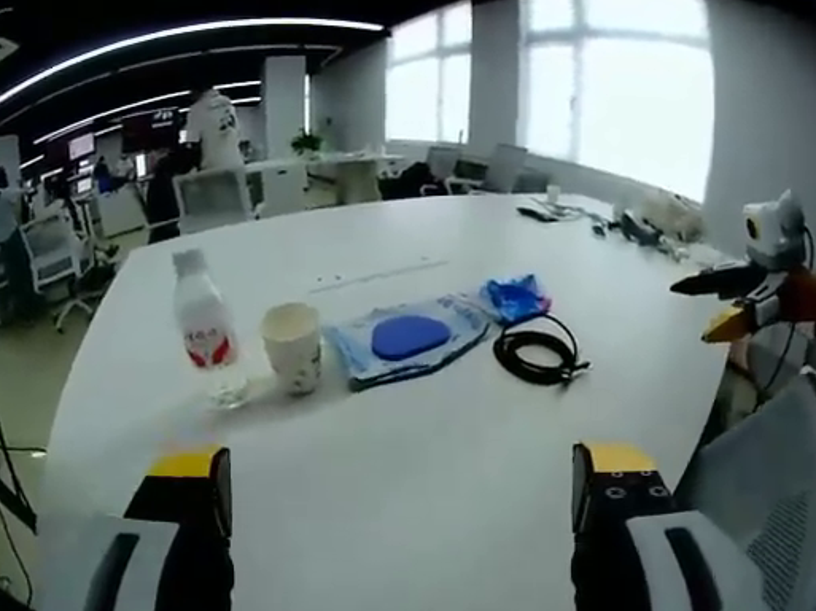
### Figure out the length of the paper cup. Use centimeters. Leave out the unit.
10

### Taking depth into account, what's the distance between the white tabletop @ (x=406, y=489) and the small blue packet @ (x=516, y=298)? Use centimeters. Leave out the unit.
37

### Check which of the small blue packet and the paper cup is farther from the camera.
small blue packet

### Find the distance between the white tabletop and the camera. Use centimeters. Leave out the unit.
26

